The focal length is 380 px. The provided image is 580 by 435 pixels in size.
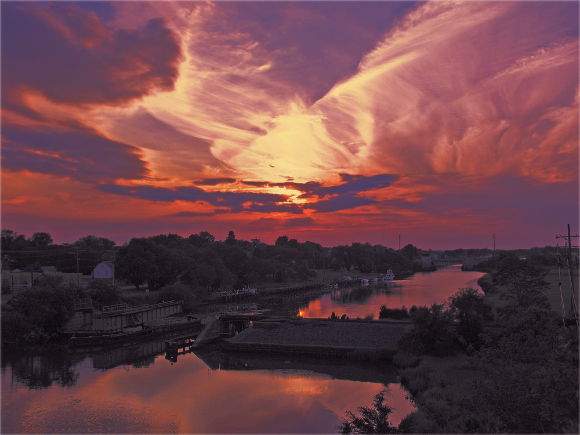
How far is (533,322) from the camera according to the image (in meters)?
21.1

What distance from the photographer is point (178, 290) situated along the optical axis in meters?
65.0

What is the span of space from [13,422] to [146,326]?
2648 cm

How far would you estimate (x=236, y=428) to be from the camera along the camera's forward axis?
2061cm

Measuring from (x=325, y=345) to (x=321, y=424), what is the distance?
49.3 feet

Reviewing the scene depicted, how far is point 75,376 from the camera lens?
31.5 m

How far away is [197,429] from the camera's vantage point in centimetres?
2056

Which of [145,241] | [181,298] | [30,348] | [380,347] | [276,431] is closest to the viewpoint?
[276,431]

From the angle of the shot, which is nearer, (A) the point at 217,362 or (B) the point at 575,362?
(B) the point at 575,362

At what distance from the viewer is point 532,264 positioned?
54.9 meters

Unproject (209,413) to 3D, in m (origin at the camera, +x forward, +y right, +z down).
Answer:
(22.89, -4.87, 11.79)

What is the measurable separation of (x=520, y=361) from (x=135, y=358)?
33.4 meters

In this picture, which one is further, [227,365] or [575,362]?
[227,365]

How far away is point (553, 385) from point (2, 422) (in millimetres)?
27957

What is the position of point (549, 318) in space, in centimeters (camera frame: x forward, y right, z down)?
(2362, 1613, 629)

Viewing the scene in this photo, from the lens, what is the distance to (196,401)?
25.0m

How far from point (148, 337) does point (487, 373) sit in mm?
40058

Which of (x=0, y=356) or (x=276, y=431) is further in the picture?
(x=0, y=356)

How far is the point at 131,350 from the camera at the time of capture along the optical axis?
40344 millimetres

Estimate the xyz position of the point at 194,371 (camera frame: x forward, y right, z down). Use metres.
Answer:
(32.44, -8.14, 13.14)

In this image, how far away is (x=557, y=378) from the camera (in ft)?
28.7

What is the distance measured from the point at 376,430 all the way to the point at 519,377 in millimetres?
6792

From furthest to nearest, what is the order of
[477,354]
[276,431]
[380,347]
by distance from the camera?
[380,347]
[276,431]
[477,354]
